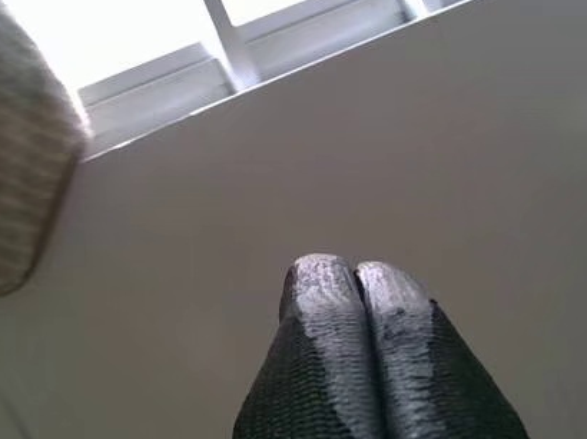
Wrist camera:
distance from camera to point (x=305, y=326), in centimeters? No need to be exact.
about 7 cm

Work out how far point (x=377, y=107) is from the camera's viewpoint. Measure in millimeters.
about 395 mm

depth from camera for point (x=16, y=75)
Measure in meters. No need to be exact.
about 0.34 m

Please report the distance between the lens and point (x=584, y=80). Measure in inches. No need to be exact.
about 17 in

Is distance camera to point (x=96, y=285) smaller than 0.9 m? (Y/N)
Y

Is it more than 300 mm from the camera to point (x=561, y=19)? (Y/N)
Y

